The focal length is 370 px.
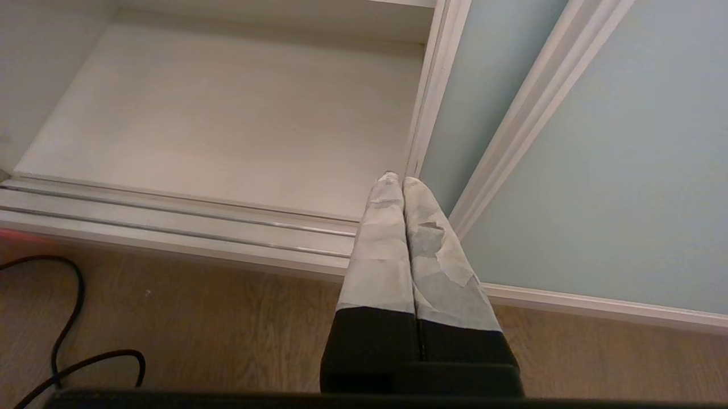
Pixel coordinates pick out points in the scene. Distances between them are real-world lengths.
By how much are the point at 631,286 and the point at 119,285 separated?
92.9 centimetres

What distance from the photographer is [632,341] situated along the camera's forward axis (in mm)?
730

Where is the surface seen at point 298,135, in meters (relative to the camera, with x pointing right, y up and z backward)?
(-0.143, 0.153, -0.787)

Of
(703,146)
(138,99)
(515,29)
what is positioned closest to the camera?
(515,29)

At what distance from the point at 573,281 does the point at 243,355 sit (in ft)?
1.949

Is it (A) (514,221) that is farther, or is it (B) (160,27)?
(B) (160,27)

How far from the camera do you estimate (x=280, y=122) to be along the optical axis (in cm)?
79.9

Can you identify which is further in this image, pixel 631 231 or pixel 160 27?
pixel 160 27

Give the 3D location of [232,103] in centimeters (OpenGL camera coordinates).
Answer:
(-29.7, 23.1, -81.6)

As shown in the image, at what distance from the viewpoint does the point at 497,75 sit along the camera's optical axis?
0.274 meters

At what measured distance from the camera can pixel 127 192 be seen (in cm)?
72.3

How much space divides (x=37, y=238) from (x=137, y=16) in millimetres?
585

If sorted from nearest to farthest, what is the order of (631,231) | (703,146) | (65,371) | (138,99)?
1. (703,146)
2. (631,231)
3. (65,371)
4. (138,99)

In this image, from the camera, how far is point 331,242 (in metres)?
0.701

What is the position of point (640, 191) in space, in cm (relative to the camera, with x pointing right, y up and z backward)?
(26.1, 1.5, -34.2)

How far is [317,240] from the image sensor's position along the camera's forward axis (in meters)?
0.702

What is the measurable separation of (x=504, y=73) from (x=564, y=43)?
63mm

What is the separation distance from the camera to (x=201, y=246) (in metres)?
0.688

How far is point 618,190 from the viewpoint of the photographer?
13.54 inches

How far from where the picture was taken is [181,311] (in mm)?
704

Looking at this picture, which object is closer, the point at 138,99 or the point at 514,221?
the point at 514,221

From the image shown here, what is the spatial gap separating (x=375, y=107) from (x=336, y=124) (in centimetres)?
9.8

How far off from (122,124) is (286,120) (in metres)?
0.352
